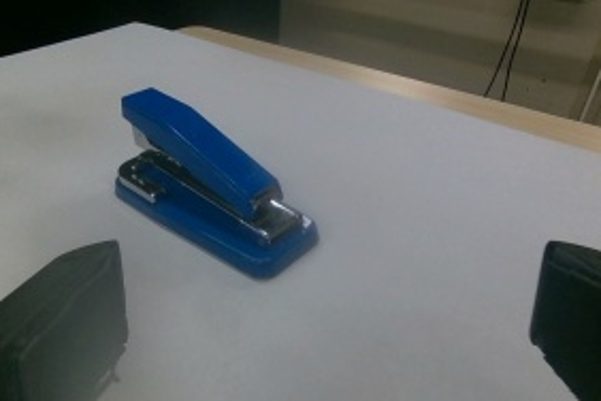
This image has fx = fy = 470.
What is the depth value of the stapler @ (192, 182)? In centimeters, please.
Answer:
26.2 cm
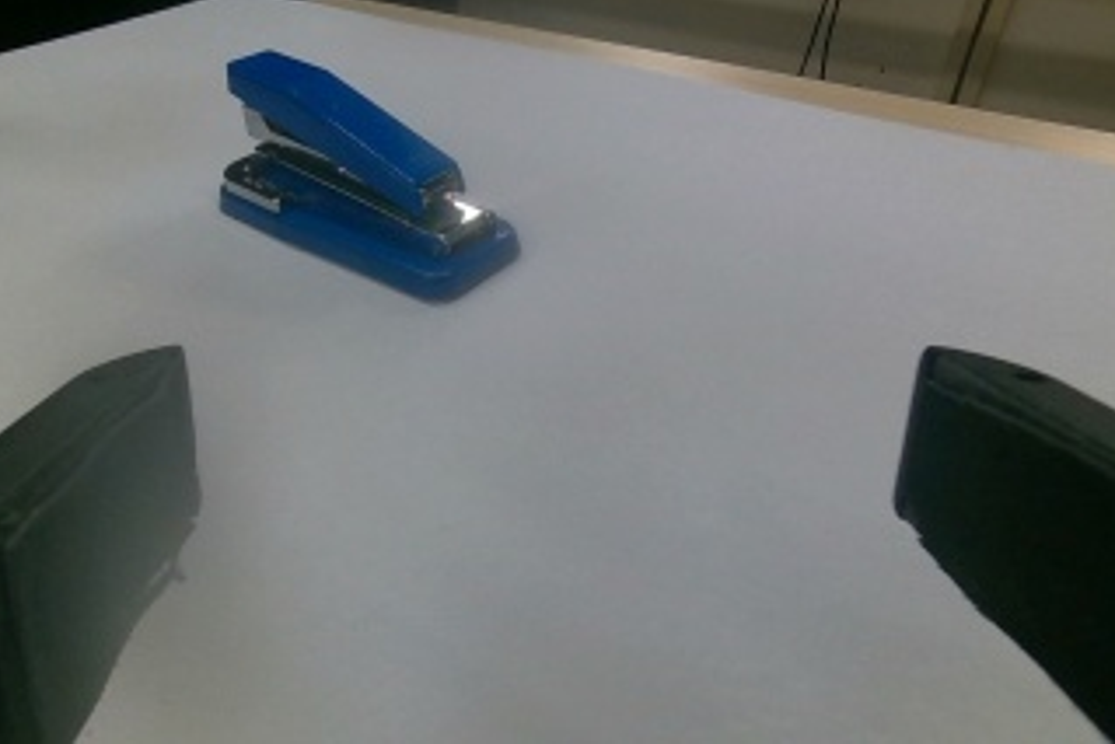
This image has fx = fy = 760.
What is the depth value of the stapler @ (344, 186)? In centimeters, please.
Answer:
29.0 cm
